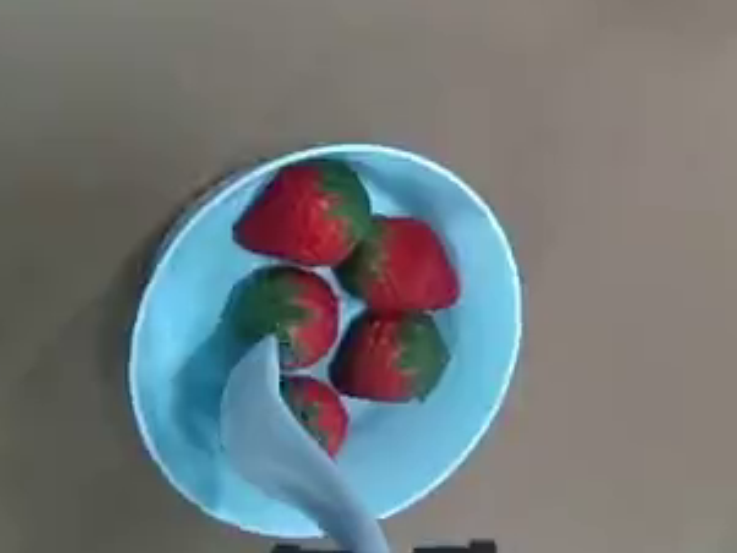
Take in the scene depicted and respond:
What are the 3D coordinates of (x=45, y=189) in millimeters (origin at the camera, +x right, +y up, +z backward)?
(-91, 25, -277)

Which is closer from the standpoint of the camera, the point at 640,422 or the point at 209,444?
the point at 209,444

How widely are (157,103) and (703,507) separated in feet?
0.984

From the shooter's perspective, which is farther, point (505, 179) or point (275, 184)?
point (505, 179)

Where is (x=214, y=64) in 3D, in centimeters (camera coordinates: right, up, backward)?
(-4.5, 6.3, -28.6)

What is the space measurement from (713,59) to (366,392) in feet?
0.622

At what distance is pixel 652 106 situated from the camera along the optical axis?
35.3 cm

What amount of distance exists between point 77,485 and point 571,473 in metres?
0.193

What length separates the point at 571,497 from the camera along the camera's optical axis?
1.271ft

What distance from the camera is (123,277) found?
0.292m

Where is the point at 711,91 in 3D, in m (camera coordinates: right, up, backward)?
(0.134, 0.072, -0.362)

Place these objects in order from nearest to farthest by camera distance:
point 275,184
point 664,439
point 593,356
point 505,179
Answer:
point 275,184 < point 505,179 < point 593,356 < point 664,439

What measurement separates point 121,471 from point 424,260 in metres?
0.118

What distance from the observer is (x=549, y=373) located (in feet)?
1.199

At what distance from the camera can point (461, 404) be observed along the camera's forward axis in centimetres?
30.6

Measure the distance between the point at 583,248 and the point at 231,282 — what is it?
139 mm

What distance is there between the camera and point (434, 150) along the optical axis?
32.2cm

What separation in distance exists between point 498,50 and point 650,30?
65 mm

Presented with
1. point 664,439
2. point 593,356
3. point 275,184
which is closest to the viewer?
point 275,184

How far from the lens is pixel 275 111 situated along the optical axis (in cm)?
29.7

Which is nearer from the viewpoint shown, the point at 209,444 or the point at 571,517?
the point at 209,444

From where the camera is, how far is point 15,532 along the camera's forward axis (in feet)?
0.980

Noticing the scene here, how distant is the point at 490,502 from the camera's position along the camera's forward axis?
14.58 inches
